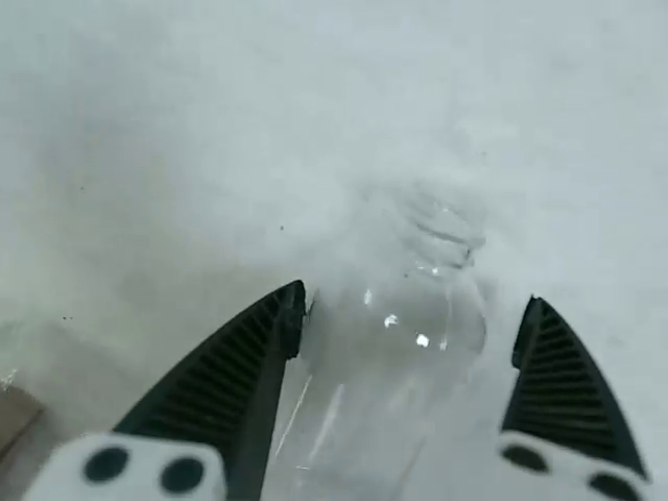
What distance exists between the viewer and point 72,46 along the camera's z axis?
12.2 centimetres

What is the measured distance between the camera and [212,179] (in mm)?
131

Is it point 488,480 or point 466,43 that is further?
point 466,43

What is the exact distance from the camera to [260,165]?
12.8 cm

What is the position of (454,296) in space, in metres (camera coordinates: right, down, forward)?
(0.036, 0.015, 0.136)

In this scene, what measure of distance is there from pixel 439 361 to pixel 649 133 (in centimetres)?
8.1

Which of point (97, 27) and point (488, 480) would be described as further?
point (97, 27)

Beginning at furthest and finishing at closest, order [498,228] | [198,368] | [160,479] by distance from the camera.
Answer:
[498,228], [198,368], [160,479]

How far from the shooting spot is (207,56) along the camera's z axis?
0.12 m

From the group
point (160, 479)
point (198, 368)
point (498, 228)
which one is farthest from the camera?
point (498, 228)

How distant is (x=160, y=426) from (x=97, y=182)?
0.08m

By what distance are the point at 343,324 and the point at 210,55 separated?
8.2 cm

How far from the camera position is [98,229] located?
5.59 inches

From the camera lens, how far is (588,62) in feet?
0.36

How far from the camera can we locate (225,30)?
0.12 metres

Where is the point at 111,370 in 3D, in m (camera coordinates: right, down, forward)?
(-0.074, 0.043, 0.163)

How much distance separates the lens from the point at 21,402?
0.17 metres

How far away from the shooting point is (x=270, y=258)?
0.14 m

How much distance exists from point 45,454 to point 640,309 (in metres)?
0.21

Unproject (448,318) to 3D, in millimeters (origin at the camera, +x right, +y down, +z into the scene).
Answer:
(35, 22, 138)

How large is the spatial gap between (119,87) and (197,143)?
0.02m

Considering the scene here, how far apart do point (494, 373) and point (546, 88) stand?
0.271 ft
